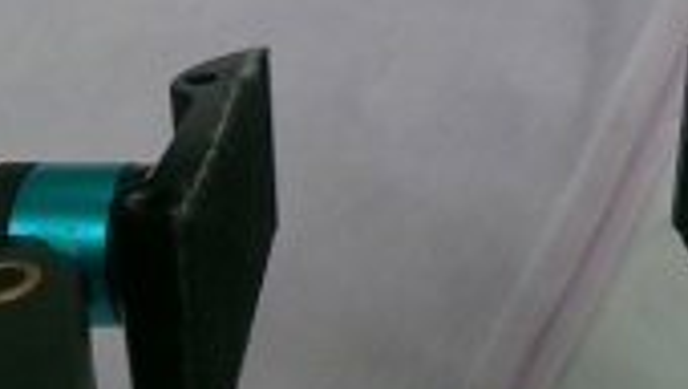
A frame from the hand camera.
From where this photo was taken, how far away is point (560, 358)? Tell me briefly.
It's roughly 13.6 centimeters from the lens.
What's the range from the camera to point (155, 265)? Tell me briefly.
7.2 centimeters or so.
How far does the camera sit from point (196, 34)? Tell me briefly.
About 17.9 centimeters.
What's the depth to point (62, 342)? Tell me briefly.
Approximately 6.4 centimeters.
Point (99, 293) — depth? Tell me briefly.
Its depth is about 7.7 centimeters.
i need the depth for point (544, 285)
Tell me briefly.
It's roughly 14.2 centimeters from the lens.
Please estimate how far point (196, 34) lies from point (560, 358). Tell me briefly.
I get 9.5 centimeters.
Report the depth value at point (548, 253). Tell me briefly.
That's 14.4 centimeters.
